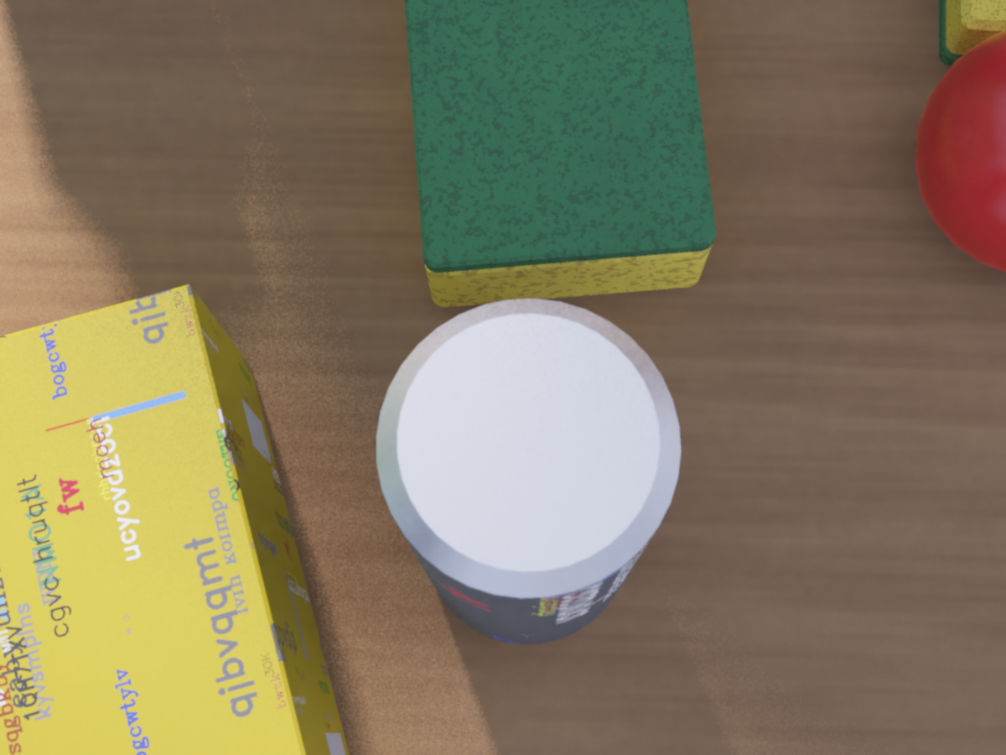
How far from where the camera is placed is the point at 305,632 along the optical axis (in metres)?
0.35

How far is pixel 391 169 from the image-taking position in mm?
402

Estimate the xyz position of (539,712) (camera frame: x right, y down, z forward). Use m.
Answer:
(0.009, 0.085, 0.365)

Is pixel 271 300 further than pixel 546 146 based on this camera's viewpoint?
Yes

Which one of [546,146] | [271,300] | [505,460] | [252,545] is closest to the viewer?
[505,460]

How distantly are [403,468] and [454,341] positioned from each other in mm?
24

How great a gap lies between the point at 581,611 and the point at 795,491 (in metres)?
0.10

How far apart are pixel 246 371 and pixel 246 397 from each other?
1.5 centimetres

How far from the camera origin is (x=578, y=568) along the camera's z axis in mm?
241

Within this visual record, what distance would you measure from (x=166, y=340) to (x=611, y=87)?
0.433 feet

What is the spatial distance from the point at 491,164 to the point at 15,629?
0.519 feet

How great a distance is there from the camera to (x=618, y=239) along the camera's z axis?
35.7 cm

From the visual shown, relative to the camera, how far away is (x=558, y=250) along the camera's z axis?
356 millimetres

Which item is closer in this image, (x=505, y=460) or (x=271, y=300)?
(x=505, y=460)

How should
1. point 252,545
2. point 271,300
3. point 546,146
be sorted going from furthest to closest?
point 271,300
point 546,146
point 252,545

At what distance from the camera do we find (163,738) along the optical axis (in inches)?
11.53

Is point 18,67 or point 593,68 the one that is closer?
point 593,68

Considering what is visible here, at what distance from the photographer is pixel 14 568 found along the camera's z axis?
30.2cm

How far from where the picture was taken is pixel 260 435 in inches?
14.40

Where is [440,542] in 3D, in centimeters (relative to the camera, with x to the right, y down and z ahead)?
(-1.1, 2.8, 24.2)

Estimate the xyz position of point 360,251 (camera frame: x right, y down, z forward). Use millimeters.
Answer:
(-39, -35, 396)

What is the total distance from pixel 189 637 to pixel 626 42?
185mm

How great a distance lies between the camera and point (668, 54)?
14.52 inches
